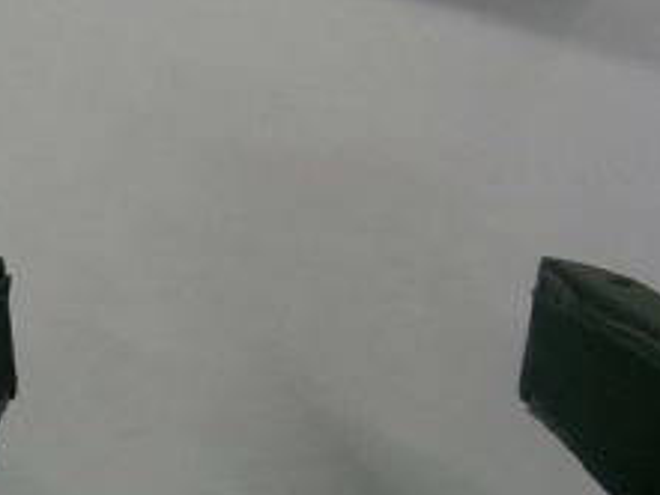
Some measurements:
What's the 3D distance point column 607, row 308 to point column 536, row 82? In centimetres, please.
About 13.9cm, straight-line.
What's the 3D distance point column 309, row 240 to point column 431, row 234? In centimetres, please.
About 3.2cm, straight-line.
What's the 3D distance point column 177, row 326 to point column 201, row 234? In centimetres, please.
About 2.8cm, straight-line.
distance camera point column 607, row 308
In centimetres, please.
Roughly 8.8cm.
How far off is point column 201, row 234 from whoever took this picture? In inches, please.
6.7in.
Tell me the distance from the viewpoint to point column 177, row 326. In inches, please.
6.2in or so.
